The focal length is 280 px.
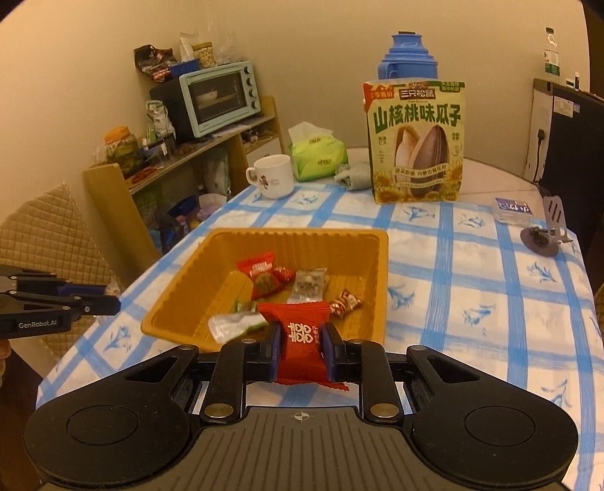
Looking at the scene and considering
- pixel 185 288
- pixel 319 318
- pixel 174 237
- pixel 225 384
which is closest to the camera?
pixel 225 384

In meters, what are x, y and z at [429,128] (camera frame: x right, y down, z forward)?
(0.233, -0.242, 0.437)

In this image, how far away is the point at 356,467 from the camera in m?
0.041

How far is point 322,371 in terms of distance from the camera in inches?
4.89

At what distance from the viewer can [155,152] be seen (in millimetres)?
961

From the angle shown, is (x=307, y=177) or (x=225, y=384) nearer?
(x=225, y=384)

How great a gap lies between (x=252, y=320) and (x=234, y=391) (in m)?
0.268

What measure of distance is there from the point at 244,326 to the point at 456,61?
1182mm

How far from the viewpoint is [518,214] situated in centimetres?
42.1

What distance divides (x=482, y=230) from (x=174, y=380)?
1.734ft

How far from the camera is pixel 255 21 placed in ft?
3.300

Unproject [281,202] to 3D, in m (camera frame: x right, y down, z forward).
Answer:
(-0.043, -0.131, 0.621)

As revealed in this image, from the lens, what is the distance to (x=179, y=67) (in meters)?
0.901

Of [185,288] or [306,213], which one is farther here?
[306,213]

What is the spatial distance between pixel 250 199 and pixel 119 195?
1.759 ft

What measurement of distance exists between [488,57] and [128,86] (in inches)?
60.75

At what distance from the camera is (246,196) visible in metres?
0.680

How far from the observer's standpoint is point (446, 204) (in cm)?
52.1

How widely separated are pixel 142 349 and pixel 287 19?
1403 millimetres

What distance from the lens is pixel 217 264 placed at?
0.435 meters

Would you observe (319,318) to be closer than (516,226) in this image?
Yes

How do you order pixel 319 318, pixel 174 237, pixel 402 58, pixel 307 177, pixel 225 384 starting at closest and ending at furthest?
pixel 225 384, pixel 319 318, pixel 402 58, pixel 307 177, pixel 174 237

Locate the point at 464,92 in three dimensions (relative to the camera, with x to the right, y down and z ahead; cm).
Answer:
(29.4, -30.5, 37.9)
